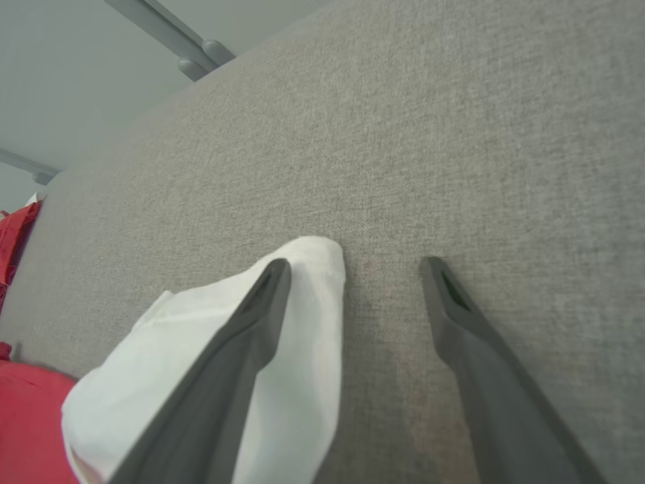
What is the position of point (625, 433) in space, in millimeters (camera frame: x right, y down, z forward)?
(65, 42, 65)

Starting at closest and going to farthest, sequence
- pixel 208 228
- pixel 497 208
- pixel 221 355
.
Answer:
1. pixel 221 355
2. pixel 497 208
3. pixel 208 228

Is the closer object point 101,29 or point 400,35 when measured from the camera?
point 400,35

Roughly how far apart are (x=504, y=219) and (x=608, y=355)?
41 mm

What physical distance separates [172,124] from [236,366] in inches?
9.17

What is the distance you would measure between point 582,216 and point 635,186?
0.014 m

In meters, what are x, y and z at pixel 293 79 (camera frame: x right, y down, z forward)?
(-0.015, -0.085, 0.173)

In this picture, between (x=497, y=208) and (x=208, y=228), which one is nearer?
(x=497, y=208)

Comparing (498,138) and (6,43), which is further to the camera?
(6,43)

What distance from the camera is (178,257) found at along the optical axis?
0.599 feet

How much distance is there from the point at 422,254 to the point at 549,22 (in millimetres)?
87

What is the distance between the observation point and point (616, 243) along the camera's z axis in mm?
74

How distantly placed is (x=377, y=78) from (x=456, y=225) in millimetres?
76

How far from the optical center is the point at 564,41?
0.313 ft

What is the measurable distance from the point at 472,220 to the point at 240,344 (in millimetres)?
73

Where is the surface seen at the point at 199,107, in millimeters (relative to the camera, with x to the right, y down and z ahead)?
(-84, -92, 231)

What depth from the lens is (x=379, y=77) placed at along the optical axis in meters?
0.137

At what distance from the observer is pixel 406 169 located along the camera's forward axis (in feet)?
0.379

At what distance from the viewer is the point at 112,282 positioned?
0.220 meters

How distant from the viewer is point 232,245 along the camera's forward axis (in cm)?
16.0

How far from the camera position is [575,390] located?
72 mm

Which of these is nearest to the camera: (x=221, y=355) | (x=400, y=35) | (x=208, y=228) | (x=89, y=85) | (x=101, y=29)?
(x=221, y=355)

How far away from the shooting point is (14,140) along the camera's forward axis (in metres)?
0.951
